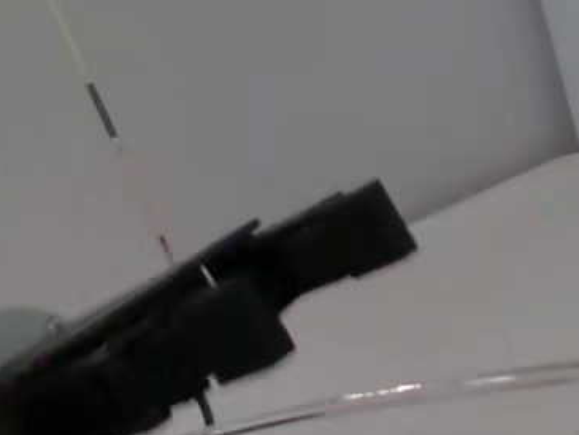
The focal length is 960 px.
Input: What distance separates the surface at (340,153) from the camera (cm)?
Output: 82.3 centimetres
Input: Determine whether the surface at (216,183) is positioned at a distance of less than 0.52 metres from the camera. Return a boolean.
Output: false
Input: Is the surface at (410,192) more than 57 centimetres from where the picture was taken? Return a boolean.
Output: true
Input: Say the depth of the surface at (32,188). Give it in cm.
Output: 75.6 centimetres
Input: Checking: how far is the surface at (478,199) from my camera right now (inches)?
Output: 33.8 inches
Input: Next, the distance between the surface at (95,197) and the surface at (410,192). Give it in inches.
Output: 10.7 inches
